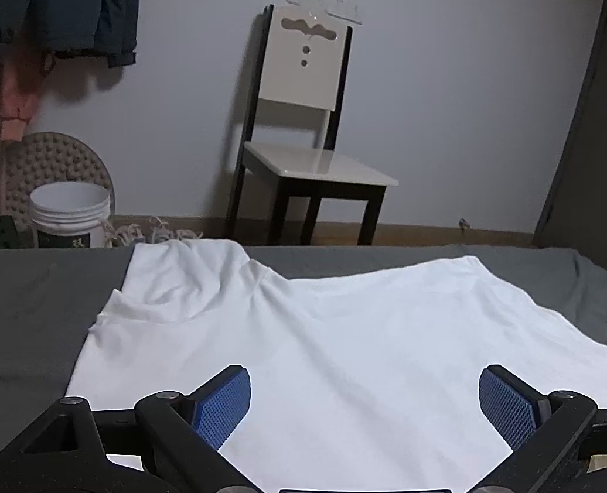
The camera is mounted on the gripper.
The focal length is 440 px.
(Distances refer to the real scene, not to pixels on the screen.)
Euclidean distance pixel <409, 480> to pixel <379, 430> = 4 centimetres
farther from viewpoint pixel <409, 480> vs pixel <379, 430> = pixel <379, 430>
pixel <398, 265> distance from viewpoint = 54 centimetres
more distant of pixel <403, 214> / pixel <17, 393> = pixel <403, 214>
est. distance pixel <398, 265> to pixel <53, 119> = 128 centimetres
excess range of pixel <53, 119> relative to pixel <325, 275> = 78 centimetres
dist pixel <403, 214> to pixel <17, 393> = 196 centimetres
